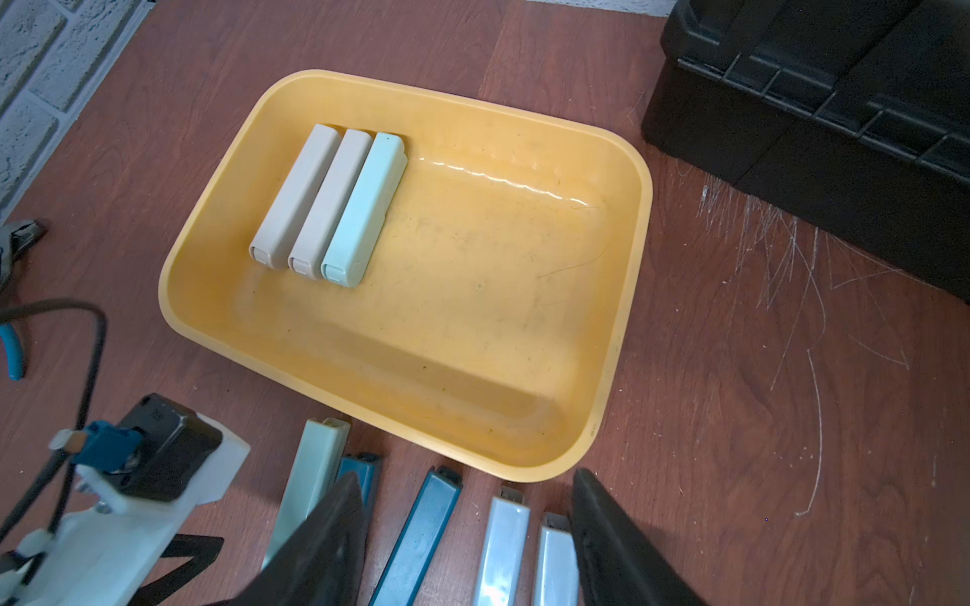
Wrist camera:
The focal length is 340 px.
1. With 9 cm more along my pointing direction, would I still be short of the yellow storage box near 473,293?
yes
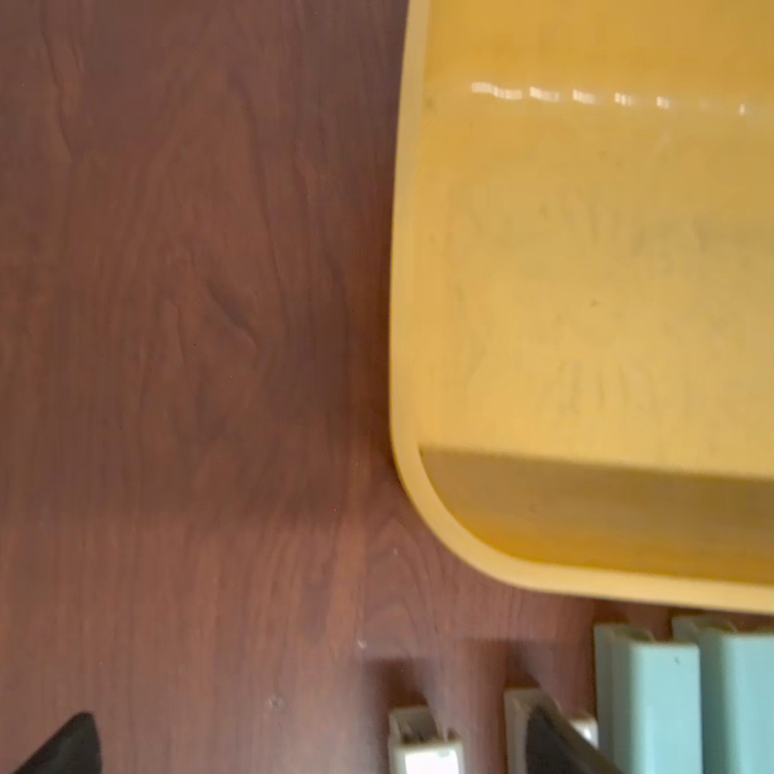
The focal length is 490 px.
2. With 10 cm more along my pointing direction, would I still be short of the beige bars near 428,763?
no
